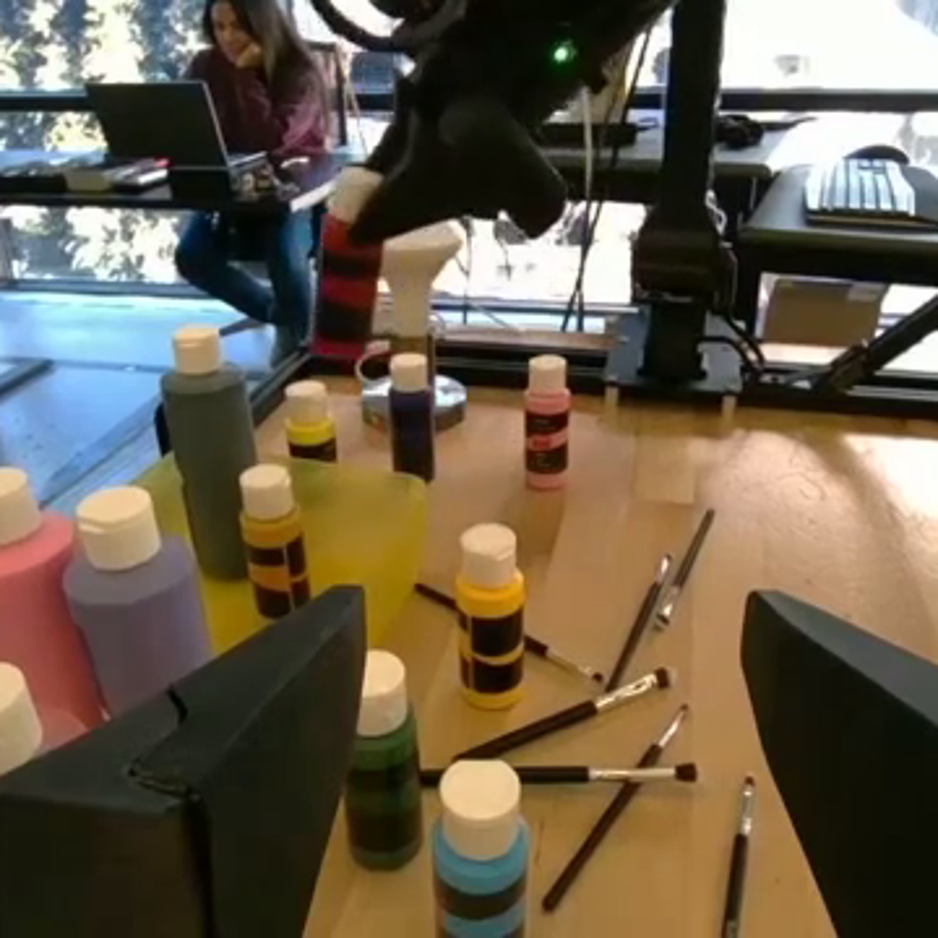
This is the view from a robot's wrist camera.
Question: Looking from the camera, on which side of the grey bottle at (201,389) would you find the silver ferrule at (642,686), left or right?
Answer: right

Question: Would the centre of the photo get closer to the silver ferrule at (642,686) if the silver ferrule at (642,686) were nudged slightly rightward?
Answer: no

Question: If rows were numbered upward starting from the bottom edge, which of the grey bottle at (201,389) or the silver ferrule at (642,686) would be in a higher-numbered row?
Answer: the grey bottle

